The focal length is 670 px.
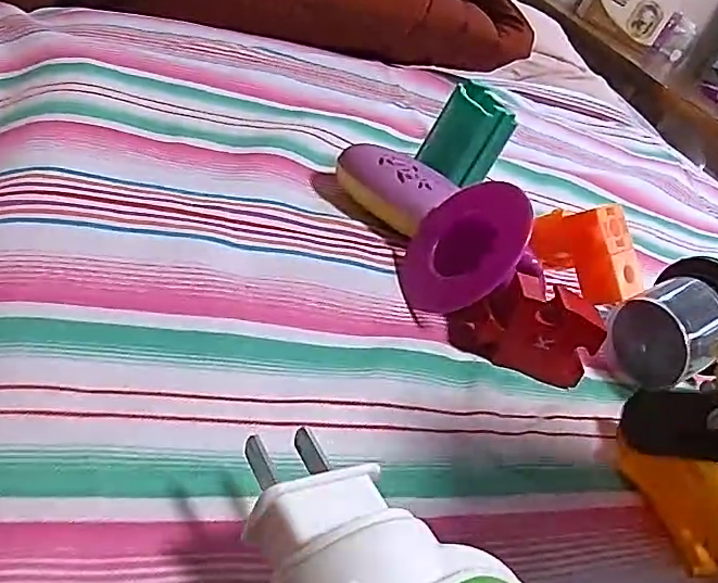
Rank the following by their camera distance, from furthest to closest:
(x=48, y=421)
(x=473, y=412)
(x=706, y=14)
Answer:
(x=706, y=14) > (x=473, y=412) > (x=48, y=421)

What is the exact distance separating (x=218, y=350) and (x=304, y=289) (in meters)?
0.045

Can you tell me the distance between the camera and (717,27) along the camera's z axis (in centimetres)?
145.8

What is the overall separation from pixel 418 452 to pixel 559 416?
67 mm

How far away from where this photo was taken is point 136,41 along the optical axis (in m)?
0.342

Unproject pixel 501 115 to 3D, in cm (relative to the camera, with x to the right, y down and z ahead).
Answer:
(6.1, -8.1, 29.0)

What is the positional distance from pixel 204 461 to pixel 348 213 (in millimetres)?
144

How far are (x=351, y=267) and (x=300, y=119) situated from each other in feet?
0.385

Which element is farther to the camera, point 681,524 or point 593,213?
point 593,213

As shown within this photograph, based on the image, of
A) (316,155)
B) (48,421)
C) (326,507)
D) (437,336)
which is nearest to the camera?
(326,507)

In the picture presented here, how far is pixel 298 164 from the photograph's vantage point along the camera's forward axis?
0.290m

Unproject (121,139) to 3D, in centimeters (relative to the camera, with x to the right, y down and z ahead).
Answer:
(-9.6, -6.5, 25.6)

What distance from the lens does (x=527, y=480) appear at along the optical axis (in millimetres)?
190

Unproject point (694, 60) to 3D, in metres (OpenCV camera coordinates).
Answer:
(0.821, -0.644, 1.506)

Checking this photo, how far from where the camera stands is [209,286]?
204 millimetres

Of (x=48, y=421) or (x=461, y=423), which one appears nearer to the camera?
(x=48, y=421)

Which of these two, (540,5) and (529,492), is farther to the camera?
(540,5)

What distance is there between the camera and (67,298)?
179 millimetres

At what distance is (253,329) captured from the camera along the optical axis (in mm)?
197

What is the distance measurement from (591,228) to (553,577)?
0.143 metres

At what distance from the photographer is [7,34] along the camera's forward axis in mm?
313

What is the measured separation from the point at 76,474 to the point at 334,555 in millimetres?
69

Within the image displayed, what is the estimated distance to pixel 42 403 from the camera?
0.149m
